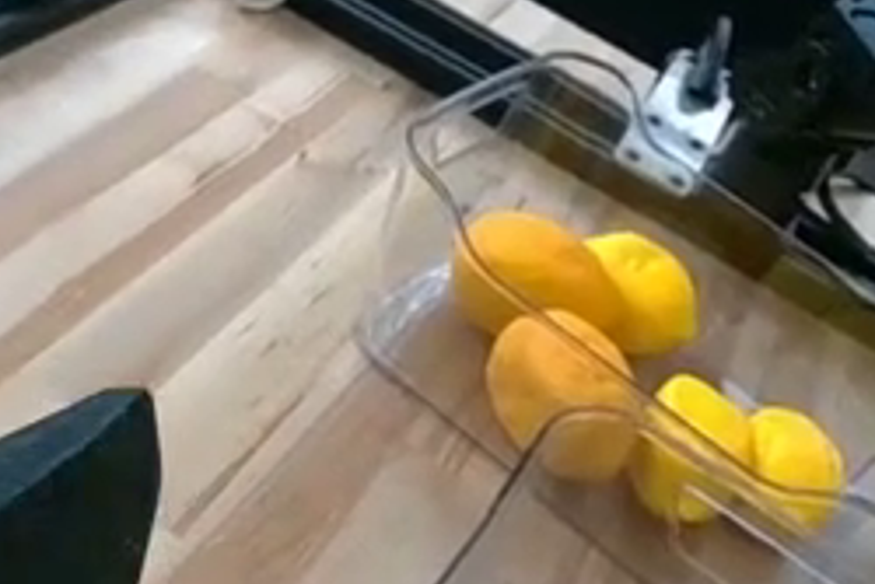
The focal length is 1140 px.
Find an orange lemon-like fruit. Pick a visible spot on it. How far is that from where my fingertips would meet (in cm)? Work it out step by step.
Where the fingertips would meet: at (588, 449), depth ≈ 11.0 cm
Orange lemon-like fruit: at (659, 326), depth ≈ 53.4 cm
Ahead = object depth - fingertip depth = 53.4 - 11.0 = 42.4 cm
Right of the fingertips ≈ 7.3 cm
Down from the fingertips ≈ 1.7 cm
Distance = √(ahead² + right² + down²) = √(42.4² + 7.3² + 1.7²) = 43.1 cm
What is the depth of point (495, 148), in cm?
66.8
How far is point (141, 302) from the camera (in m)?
0.48
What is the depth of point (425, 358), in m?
0.51
